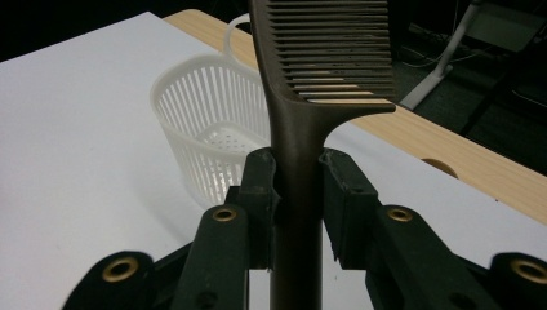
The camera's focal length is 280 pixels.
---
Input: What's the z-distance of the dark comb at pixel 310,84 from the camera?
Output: The camera is 9.4 cm from the dark comb at pixel 310,84.
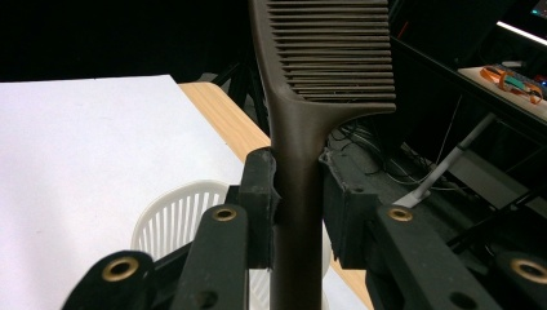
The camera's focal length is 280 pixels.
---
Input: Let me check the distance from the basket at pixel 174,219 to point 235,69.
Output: Approximately 134.8 cm.
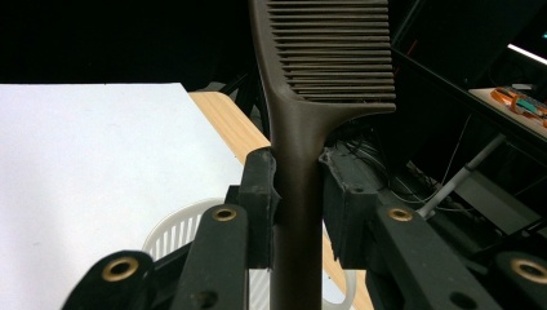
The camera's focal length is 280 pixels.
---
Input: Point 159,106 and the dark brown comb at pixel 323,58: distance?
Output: I'd say 38.2 cm.
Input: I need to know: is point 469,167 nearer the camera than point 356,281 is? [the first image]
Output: no
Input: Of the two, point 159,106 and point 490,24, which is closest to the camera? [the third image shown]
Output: Going with point 159,106.
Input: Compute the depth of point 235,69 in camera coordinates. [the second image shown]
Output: Its depth is about 146.8 cm.
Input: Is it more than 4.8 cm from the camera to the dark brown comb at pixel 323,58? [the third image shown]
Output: yes
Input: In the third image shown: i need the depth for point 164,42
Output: Maybe 94.6 cm.
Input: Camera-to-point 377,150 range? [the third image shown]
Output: It's about 168.5 cm away.
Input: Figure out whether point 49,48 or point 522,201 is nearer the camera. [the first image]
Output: It looks like point 522,201 is nearer.
